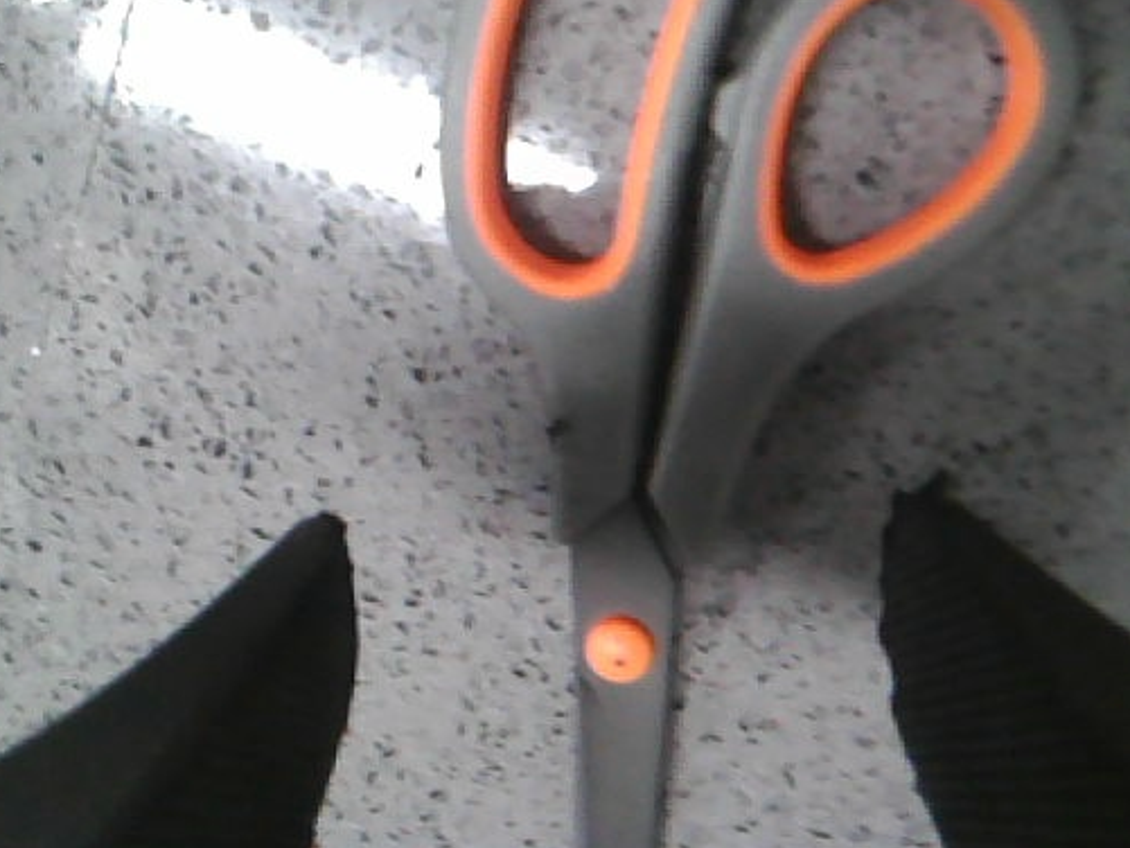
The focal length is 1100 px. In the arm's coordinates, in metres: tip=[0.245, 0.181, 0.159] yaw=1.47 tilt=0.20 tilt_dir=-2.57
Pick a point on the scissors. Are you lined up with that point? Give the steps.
Scissors: at (675, 255)
Where the gripper would land: (665, 453)
Error right in the picture: about 0.002 m
Error up in the picture: about 0.029 m
Picture right, in the arm's axes = (cos(yaw), sin(yaw)) = (cos(1.47), sin(1.47)) = (0.101, 0.995)
Picture up, in the arm's axes = (-sin(yaw), cos(yaw)) = (-0.995, 0.101)
Move = error right * picture right + error up * picture up = 0.002 * (0.101, 0.995) + 0.029 * (-0.995, 0.101) = (-0.029, 0.005) m
Target = tip + move = (0.245, 0.181) + (-0.029, 0.005) = (0.216, 0.186) m
Length of the move = sqrt((-0.029)^2 + 0.005^2) = 0.029 m
Lined up (within 0.02 m)? 0.029 >= 0.02, so no
